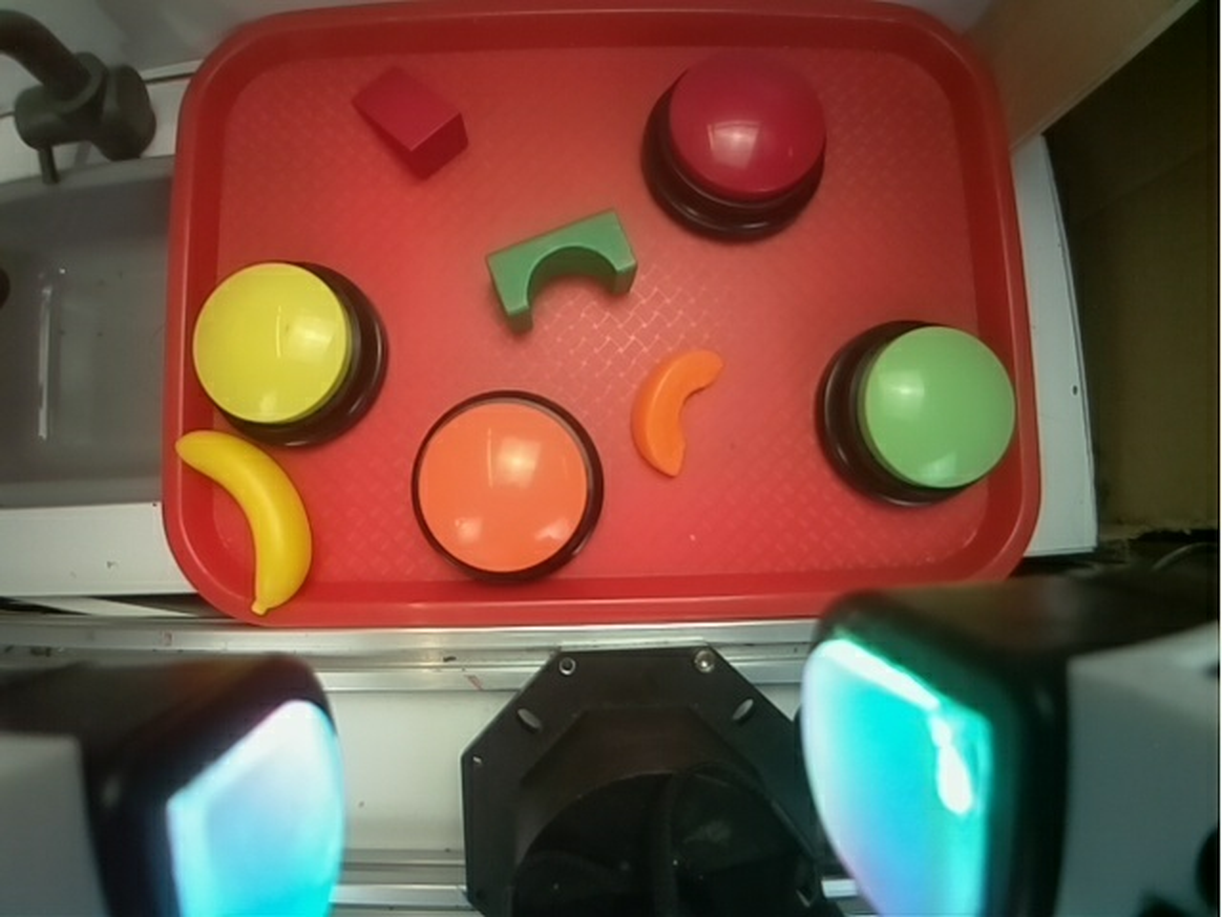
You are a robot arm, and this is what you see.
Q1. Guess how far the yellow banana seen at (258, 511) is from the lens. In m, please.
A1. 0.289 metres

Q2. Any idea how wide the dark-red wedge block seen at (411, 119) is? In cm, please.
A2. 3.4 centimetres

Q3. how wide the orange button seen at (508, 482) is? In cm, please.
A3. 8.3 centimetres

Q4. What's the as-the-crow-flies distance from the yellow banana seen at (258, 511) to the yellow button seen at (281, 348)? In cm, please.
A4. 7.6 centimetres

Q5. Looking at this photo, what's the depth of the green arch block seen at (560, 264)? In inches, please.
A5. 11.8 inches

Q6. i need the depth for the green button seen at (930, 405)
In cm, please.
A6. 27.8 centimetres

